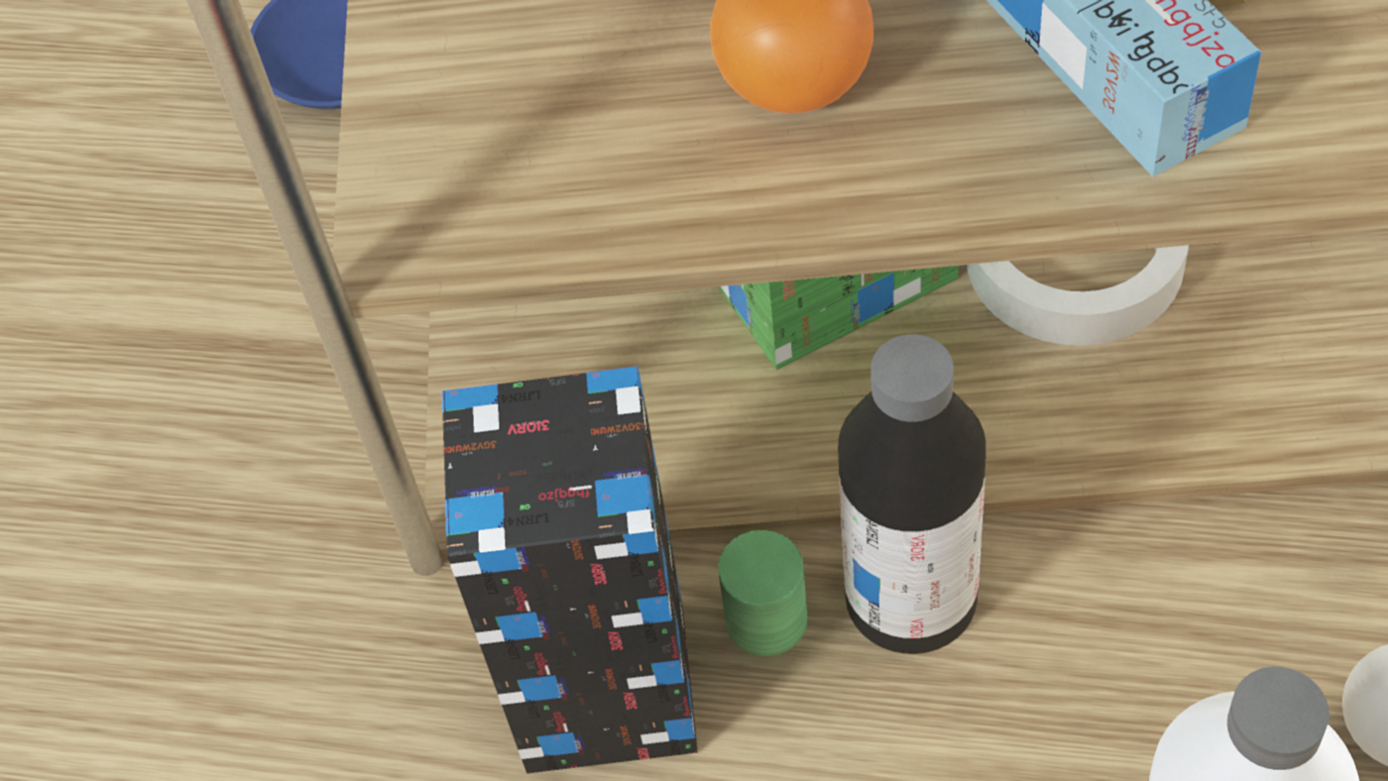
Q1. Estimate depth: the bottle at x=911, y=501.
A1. It's 798 mm away.

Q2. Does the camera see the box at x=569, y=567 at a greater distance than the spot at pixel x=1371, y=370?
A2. no

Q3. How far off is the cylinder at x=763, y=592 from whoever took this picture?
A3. 869 mm, roughly.

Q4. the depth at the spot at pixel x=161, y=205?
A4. It's about 1075 mm away.

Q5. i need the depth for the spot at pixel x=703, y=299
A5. That's 1002 mm.

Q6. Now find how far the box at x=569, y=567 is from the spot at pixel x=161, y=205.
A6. Around 430 mm.

